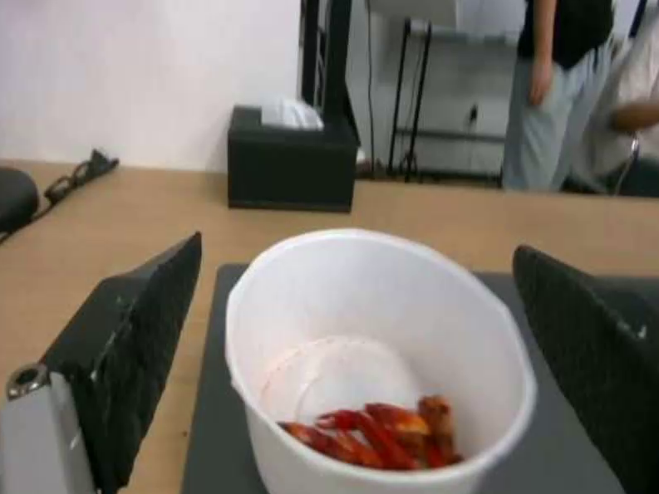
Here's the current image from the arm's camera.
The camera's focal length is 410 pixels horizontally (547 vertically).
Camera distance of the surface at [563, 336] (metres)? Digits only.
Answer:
0.104
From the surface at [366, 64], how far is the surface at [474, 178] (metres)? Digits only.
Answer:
1.096
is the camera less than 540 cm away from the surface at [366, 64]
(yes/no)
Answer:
Yes.
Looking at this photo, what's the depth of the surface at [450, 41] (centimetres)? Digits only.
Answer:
282.4
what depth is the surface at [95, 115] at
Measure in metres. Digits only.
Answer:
0.678
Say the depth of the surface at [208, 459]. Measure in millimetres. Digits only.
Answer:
322
